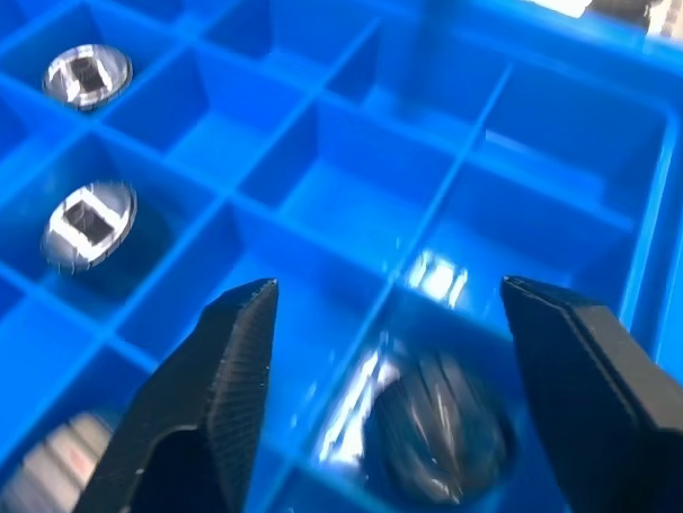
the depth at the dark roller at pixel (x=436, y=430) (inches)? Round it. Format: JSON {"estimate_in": 4}
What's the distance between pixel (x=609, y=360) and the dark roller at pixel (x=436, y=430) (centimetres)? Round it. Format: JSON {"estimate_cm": 5}
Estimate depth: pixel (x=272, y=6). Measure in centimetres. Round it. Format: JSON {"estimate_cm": 20}
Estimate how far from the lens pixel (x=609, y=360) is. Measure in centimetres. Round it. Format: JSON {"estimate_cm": 7}
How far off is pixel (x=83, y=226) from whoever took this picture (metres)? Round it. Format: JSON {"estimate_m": 0.14}
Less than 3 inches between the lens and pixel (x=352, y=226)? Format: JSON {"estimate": false}
